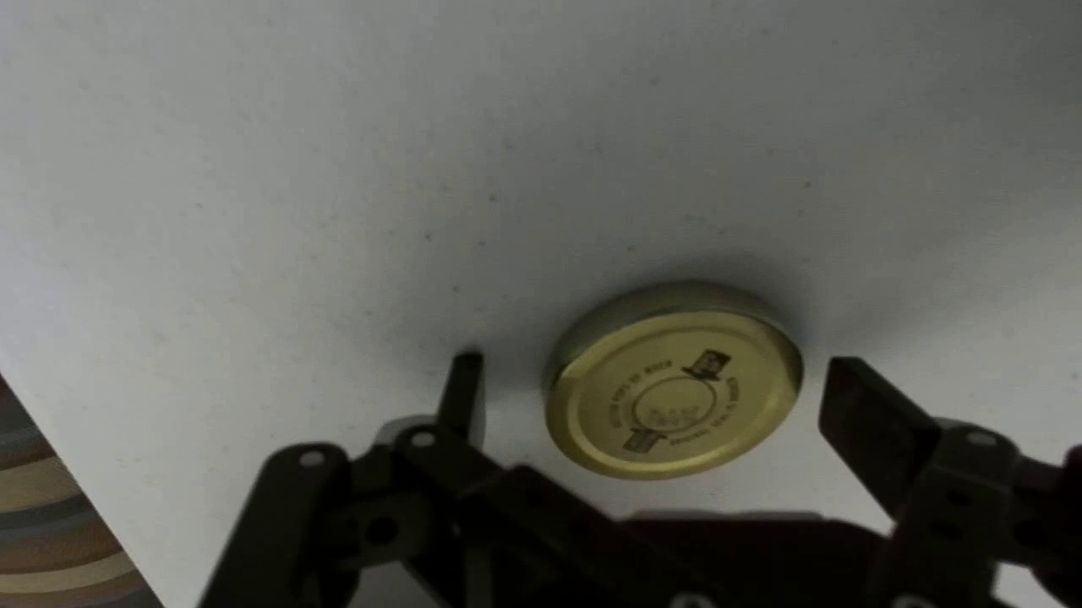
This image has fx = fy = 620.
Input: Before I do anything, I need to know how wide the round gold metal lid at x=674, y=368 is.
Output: About 6.2 centimetres
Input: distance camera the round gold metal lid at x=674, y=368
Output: About 14.9 centimetres
